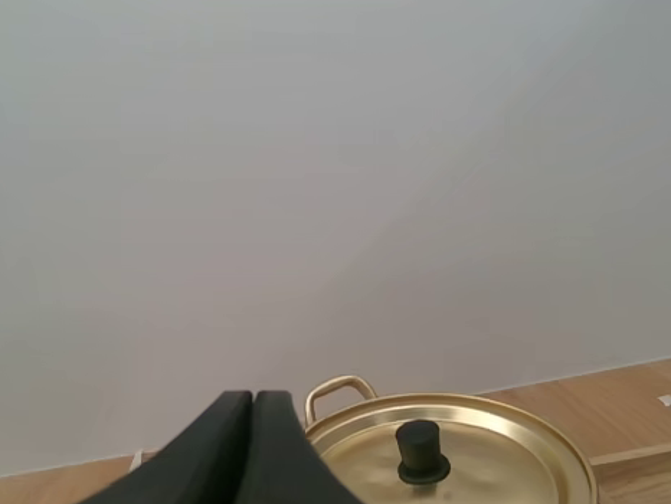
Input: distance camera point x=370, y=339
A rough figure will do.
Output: 19 inches.
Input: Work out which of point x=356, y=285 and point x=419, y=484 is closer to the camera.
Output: Point x=419, y=484.
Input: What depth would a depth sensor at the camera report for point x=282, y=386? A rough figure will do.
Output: 19 inches.
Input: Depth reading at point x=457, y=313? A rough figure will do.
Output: 19 inches.
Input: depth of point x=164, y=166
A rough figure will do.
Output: 17 inches.
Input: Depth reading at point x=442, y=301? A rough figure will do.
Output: 19 inches.
